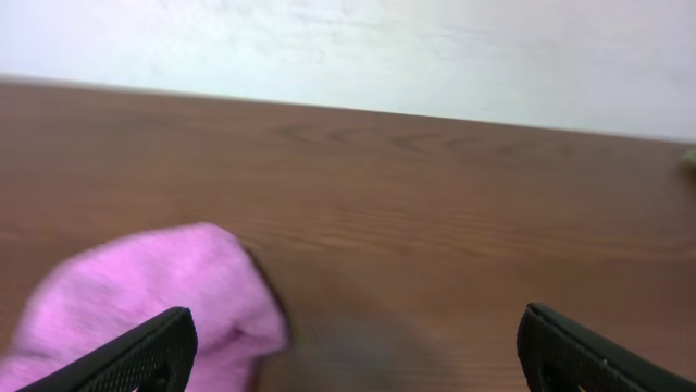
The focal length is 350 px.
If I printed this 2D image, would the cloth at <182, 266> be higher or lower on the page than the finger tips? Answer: Higher
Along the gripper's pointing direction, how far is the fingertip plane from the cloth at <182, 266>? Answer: 0.158m
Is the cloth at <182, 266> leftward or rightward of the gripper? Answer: Left
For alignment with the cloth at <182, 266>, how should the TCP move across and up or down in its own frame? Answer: 0.136m to the left; 0.102m down
